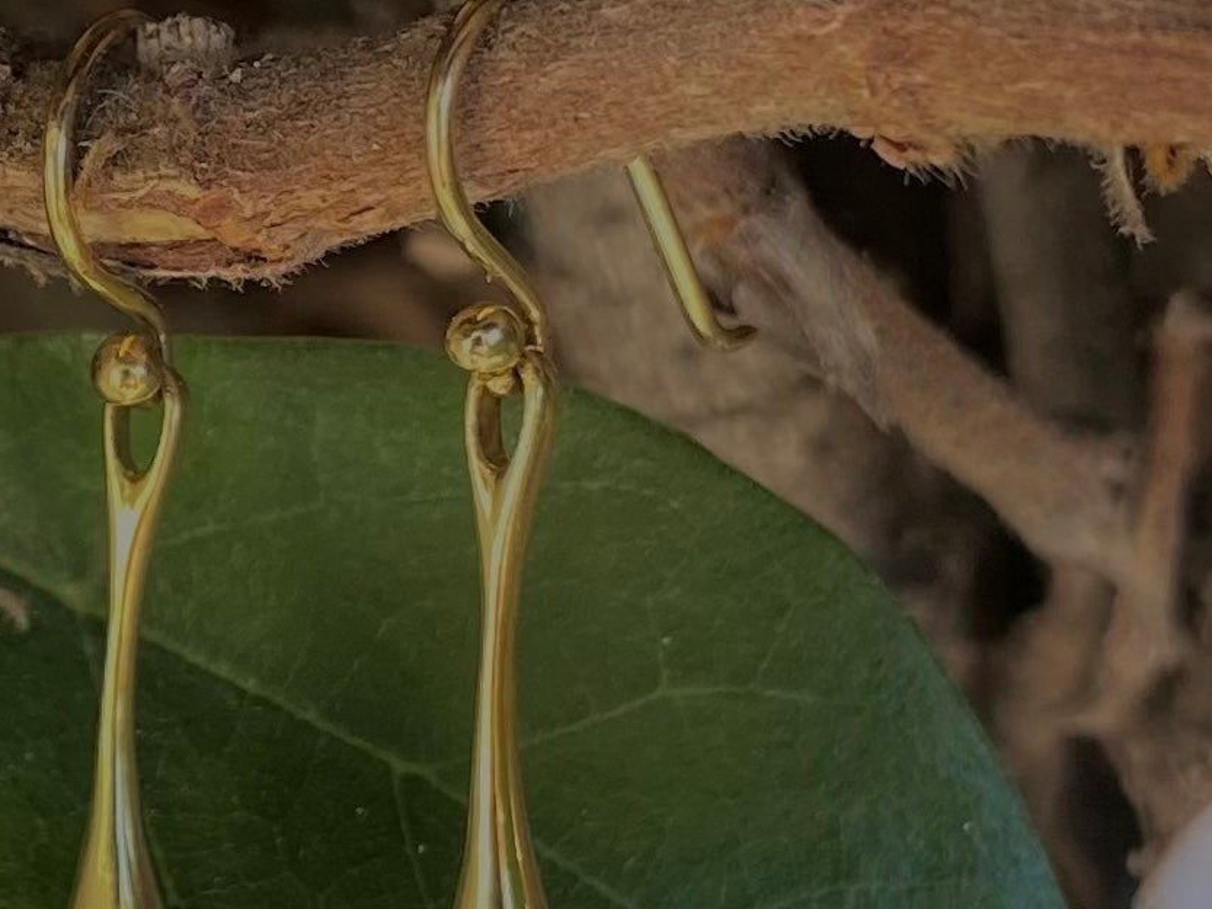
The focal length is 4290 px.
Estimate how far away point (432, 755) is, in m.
0.14
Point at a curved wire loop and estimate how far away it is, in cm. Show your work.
Pixel: (483, 236)
Endpoints: (435, 51), (716, 346)
Span in pixels = √((716 - 435)² + (346 - 51)²) = 407 px
Actual span ≈ 1.2 cm
Depth = focal length · actual span / span in pixels = 4290 · 1.2 / 407 = 12.6 cm
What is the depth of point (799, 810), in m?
0.14
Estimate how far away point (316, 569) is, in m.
0.14
